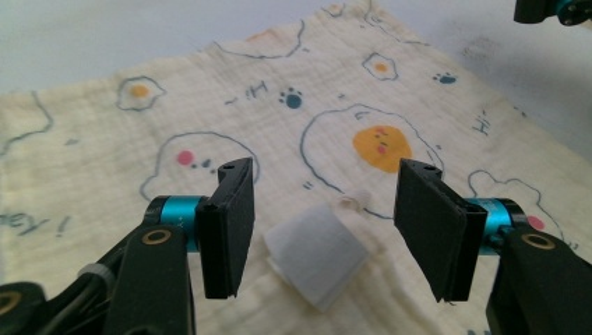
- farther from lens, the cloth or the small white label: cloth
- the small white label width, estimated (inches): 1.5
